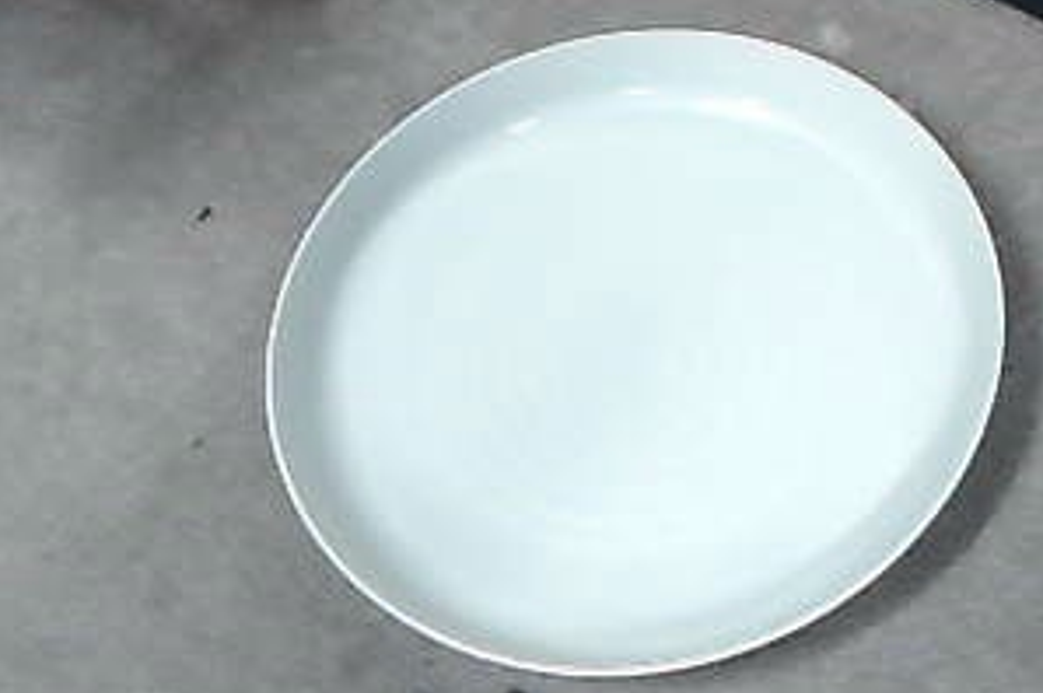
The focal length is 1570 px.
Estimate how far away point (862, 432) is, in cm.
38.1
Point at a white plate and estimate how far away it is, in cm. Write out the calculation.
Location: (638, 330)
Opposite edges: (271, 353), (999, 353)
Size in the image = 999 - 271 = 728 px
Real size ≈ 18.3 cm
Distance from the camera = focal length · real size / size in the image = 1570 · 18.3 / 728 = 39.5 cm
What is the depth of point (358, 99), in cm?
47.7
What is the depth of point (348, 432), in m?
0.414
